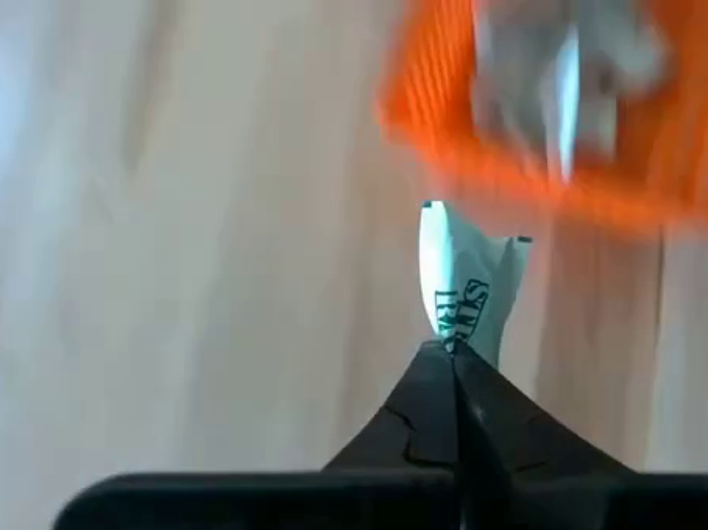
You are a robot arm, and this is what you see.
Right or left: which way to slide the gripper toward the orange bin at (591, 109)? right
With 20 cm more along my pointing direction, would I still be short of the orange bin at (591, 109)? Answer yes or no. no
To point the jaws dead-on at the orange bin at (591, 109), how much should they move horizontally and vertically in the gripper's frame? right: 6.2 cm, then up: 5.3 cm
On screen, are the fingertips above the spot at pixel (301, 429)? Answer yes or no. yes
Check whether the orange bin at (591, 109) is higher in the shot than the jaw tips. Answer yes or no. yes
